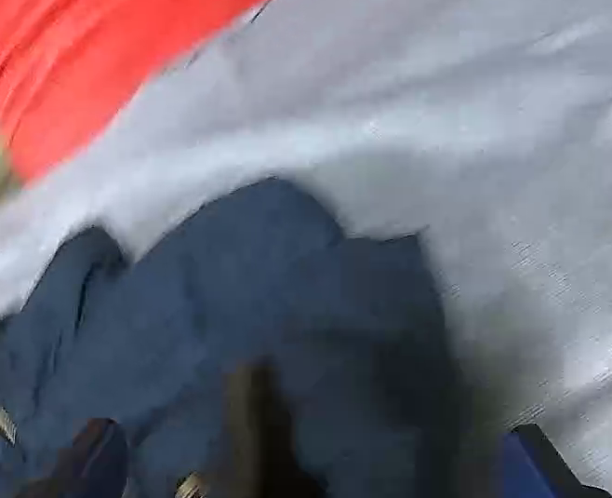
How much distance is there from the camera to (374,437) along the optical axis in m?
0.143

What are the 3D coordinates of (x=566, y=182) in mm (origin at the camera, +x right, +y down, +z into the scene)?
(99, -26, 200)

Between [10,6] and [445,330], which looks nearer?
[445,330]

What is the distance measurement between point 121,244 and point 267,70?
16.9 centimetres

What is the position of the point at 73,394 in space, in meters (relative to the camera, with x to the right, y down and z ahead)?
(-0.126, 0.078, 0.283)

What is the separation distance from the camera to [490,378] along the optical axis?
0.178 meters

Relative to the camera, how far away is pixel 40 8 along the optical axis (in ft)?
2.055

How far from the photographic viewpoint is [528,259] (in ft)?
0.637

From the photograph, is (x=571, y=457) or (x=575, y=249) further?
(x=575, y=249)

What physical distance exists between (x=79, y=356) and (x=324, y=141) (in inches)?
6.97

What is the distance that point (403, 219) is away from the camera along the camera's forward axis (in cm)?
24.2

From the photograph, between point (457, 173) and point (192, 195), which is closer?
point (457, 173)

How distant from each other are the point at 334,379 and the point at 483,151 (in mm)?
130

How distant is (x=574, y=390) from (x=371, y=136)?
0.164 meters

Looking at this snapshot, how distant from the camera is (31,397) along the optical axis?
0.308 m

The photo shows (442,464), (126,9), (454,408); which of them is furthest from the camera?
(126,9)

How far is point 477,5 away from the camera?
300mm

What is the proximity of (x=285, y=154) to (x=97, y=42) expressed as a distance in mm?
419

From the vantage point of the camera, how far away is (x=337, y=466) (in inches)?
5.53

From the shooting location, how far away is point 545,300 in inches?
7.14

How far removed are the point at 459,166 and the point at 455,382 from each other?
4.02 inches

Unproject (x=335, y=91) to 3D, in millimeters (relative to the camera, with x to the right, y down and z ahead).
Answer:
(18, -95, 335)

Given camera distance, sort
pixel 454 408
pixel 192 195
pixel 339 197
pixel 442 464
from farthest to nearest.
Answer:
pixel 192 195 > pixel 339 197 > pixel 454 408 > pixel 442 464
